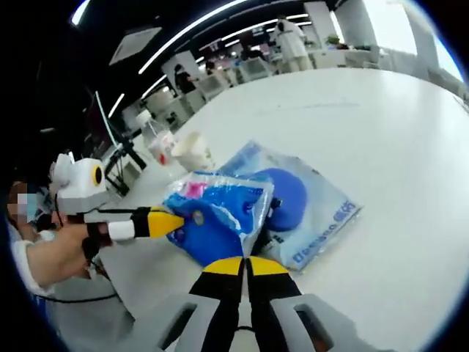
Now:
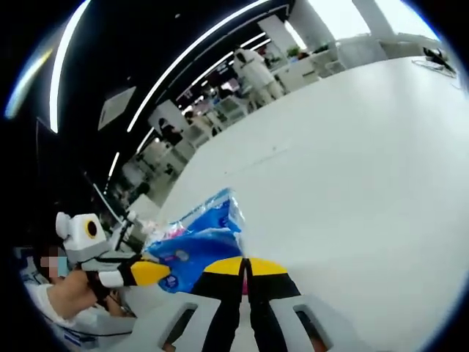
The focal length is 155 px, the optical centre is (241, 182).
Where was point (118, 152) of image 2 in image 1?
[123, 94]
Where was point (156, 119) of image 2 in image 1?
[171, 67]
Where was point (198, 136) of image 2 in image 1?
[214, 88]
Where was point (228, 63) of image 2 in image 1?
[265, 29]
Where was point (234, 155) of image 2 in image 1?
[284, 96]
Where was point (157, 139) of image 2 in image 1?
[165, 88]
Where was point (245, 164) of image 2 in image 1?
[304, 104]
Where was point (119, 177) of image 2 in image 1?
[118, 119]
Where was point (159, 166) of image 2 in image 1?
[162, 114]
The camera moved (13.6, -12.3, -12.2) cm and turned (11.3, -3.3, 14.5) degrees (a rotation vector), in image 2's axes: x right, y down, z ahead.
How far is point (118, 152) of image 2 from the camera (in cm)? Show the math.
Match in image 1: (123, 94)
Lens distortion: too large to triangulate
Depth by eye ≈ 392.8 cm
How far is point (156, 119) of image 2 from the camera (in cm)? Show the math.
Match in image 1: (171, 67)
Lens distortion: too large to triangulate
Depth by eye ≈ 385.9 cm
